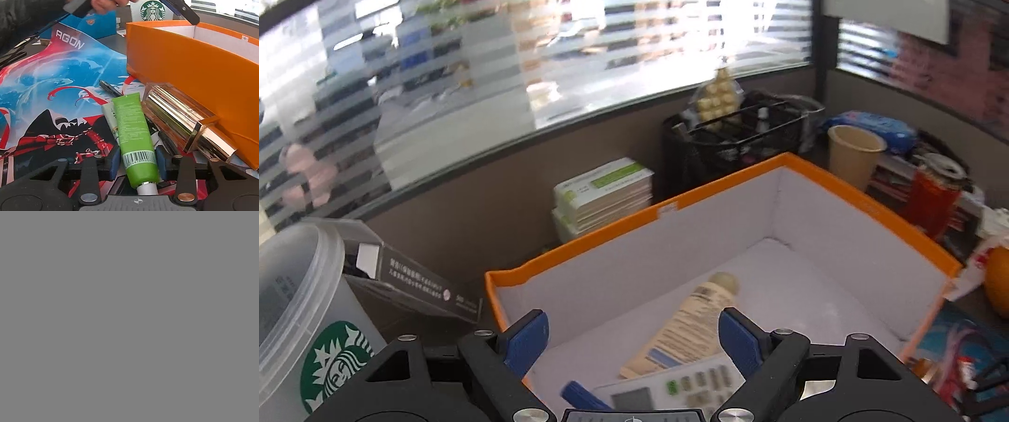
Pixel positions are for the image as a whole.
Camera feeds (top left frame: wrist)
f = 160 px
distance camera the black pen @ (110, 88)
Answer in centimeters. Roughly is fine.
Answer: ~26 cm
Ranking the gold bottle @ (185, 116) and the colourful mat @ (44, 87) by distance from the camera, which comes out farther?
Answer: The colourful mat
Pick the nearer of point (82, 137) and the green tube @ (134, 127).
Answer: The green tube @ (134, 127)
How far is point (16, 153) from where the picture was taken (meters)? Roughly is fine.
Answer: ~0.17 m
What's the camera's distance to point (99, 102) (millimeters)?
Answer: ~250 mm
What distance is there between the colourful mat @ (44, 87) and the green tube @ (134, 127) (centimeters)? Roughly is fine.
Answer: ~25 cm
